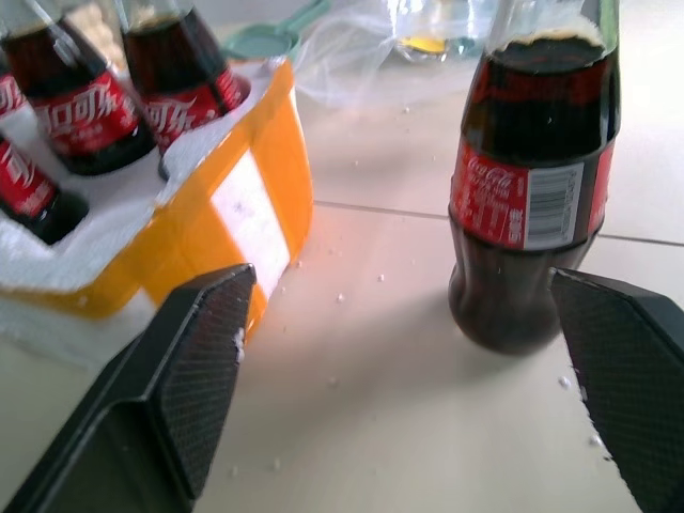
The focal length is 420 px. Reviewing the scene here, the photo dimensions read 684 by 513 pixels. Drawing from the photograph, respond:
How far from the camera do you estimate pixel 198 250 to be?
0.575 feet

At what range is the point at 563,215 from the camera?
0.145 m

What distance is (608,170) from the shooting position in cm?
14.4

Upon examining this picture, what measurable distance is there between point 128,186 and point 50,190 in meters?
0.045

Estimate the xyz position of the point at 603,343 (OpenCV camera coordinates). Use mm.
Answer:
(51, 17, 80)

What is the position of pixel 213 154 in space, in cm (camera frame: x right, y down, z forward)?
(-5.3, -4.4, 17.8)

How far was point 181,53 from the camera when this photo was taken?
0.196m

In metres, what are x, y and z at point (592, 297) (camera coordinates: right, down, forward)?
(0.051, 0.008, 0.084)

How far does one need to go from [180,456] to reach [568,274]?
8.6 cm

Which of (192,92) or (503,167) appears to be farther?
(192,92)

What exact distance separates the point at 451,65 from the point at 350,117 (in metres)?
0.104

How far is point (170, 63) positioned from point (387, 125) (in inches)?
8.16

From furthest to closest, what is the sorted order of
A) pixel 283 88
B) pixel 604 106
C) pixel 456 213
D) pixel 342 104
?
pixel 342 104, pixel 283 88, pixel 456 213, pixel 604 106

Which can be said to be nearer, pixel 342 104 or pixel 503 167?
pixel 503 167

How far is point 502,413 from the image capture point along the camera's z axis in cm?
18.4

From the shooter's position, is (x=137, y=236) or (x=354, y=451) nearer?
(x=137, y=236)

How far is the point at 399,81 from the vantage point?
15.35 inches

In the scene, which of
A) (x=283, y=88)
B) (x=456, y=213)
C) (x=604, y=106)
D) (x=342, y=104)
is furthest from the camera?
(x=342, y=104)

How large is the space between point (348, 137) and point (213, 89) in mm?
175

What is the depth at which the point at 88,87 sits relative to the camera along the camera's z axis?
198 mm

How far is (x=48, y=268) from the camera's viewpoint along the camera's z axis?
0.477 ft

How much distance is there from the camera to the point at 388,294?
0.240 metres

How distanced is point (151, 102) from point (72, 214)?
0.248 feet
